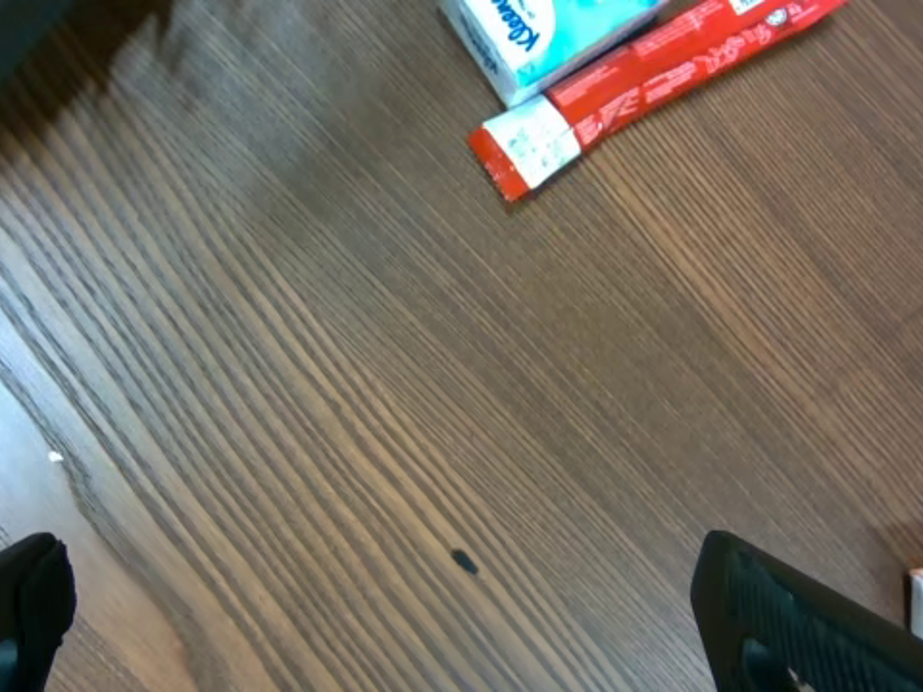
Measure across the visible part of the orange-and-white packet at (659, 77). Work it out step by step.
Physical size: about 2.6 cm
Opposite edges: (638, 41), (672, 99)
Size in the image = sqrt((672 - 638)^2 + (99 - 41)^2) = 67 px
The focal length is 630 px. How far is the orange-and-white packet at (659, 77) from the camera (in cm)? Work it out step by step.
Distance from the camera = focal length * physical size / size in the image = 630 * 2.6 / 67 = 24.4 cm
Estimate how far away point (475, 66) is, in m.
0.249
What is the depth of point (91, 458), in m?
0.247
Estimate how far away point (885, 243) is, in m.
0.255
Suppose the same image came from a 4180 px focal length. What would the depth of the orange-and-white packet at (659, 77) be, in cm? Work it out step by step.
Distance from the camera = focal length * physical size / size in the image = 4180 * 2.6 / 67 = 162.2 cm
